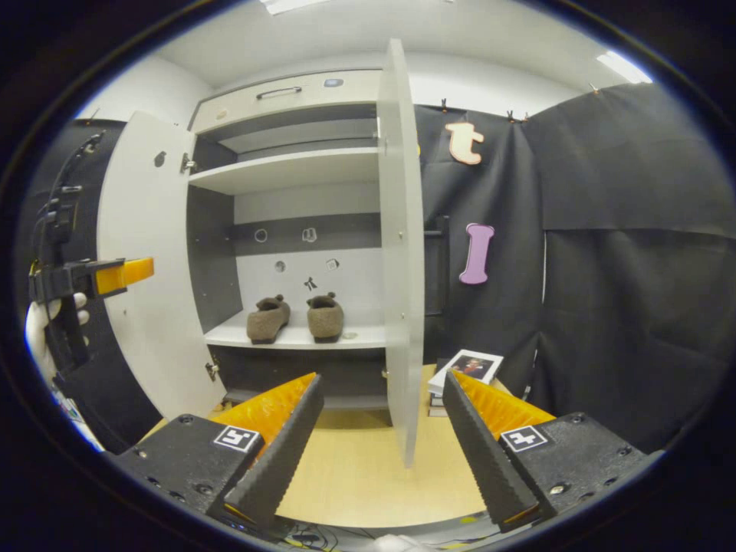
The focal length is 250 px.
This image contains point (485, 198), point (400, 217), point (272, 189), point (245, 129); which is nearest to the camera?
point (400, 217)

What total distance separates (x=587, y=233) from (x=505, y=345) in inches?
29.24

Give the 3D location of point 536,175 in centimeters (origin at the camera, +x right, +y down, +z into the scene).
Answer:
(86.1, -60.1, 94.9)

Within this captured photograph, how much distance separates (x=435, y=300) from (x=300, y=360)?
627 mm

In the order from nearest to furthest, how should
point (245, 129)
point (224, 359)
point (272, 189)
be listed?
1. point (245, 129)
2. point (224, 359)
3. point (272, 189)

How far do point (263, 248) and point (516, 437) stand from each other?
80.5cm

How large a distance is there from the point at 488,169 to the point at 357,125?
74.4 centimetres

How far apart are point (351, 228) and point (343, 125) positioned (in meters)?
0.364

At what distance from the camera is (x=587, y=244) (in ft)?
2.291

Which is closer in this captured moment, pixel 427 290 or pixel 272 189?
pixel 272 189

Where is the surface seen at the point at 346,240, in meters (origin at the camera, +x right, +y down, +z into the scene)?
(-0.069, -0.127, 0.758)

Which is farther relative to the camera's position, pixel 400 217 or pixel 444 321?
pixel 444 321

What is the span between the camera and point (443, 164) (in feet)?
3.235

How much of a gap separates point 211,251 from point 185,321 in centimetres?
24.3

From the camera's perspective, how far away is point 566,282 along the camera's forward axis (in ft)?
2.770

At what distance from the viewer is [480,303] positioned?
104.2 cm

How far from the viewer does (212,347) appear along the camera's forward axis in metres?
0.525

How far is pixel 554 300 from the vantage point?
0.929m

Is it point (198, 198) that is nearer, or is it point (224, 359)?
point (198, 198)

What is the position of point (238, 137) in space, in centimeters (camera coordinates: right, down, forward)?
(-38.4, -45.7, 52.8)

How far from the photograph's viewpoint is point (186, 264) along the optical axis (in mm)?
463

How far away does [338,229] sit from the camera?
2.466ft

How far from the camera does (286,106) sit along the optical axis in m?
0.422
